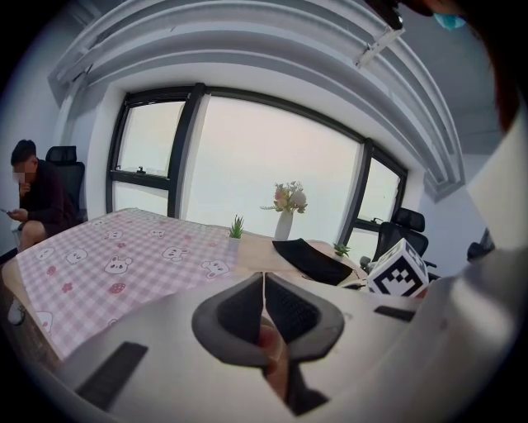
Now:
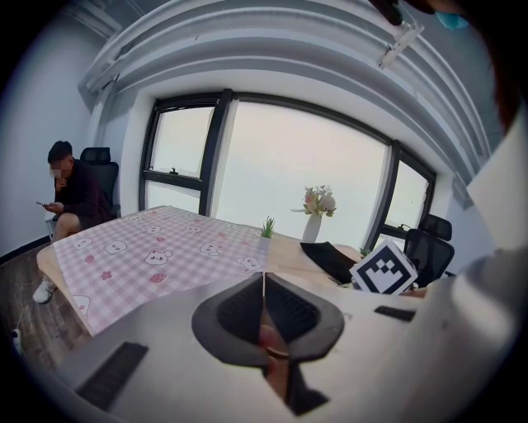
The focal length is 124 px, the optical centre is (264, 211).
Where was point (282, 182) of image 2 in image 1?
[254, 179]
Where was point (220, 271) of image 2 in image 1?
[183, 278]
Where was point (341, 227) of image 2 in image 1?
[313, 223]
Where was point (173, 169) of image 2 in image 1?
[140, 168]
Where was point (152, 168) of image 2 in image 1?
[119, 168]
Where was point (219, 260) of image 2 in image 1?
[182, 266]
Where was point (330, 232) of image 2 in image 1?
[302, 228]
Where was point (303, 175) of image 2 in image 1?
[275, 172]
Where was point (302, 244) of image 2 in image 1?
[274, 242]
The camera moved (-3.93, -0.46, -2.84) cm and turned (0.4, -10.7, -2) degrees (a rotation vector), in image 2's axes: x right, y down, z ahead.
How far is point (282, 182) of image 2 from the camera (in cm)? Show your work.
Match in image 1: (254, 179)
Lens distortion: small
Without the rotation = (254, 179) rotated by (-0.4, 10.7, 2) degrees = (278, 180)
Parallax in x = 278 - 282 = -4 px, too small to triangulate
Depth: about 106.7 cm
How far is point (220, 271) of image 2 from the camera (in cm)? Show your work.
Match in image 1: (183, 278)
Lens distortion: too large to triangulate
Depth: about 35.2 cm
